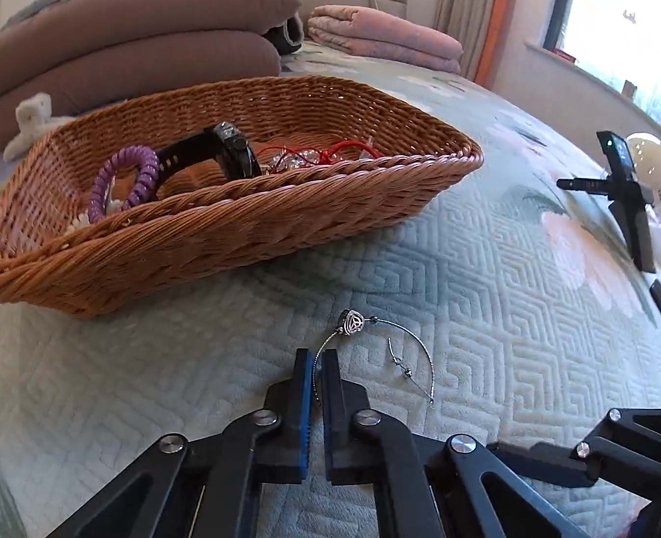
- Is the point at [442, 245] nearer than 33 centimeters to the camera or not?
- yes
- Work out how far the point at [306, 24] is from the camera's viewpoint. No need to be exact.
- 1.16 meters
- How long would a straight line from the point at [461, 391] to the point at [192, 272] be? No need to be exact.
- 0.14 meters
